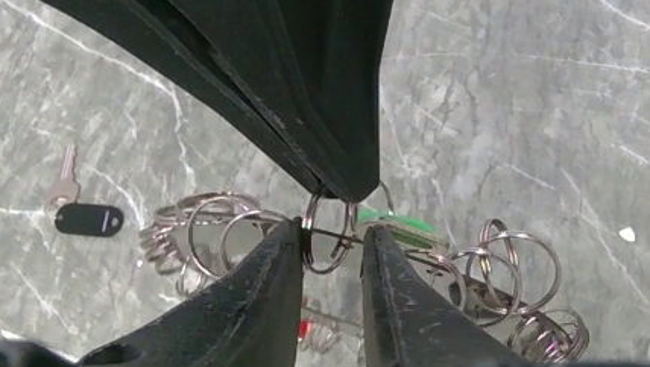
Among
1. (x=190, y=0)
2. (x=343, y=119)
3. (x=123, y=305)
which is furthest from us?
(x=123, y=305)

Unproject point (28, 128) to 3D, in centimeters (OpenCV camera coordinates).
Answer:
(-22.4, -4.2, 50.6)

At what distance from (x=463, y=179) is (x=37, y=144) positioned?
12.39 inches

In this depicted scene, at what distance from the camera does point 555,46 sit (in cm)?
44.1

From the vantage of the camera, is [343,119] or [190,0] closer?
[190,0]

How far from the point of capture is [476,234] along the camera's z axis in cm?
39.9

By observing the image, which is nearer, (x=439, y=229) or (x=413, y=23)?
(x=439, y=229)

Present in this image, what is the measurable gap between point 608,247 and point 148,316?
0.932ft

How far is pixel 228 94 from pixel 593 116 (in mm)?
356

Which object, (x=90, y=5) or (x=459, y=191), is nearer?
(x=90, y=5)

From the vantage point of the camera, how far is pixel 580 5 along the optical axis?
0.450 metres

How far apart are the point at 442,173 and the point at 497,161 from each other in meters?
0.036

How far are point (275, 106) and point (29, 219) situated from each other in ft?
1.344

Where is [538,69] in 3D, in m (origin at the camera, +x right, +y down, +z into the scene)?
(0.146, -0.078, 0.436)

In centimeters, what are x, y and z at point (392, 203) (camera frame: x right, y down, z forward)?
(4.4, 1.3, 41.7)

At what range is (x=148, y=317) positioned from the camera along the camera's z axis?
421 mm

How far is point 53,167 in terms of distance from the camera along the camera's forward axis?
48.5 centimetres

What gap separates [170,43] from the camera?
0.337ft

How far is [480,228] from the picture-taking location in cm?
39.9

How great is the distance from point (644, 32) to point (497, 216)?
6.66 inches

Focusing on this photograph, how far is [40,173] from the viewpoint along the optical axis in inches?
19.12

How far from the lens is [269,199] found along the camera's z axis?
1.436 feet

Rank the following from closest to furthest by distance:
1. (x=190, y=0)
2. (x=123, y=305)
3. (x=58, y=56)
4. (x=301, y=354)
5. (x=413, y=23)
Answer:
(x=190, y=0) < (x=301, y=354) < (x=123, y=305) < (x=413, y=23) < (x=58, y=56)
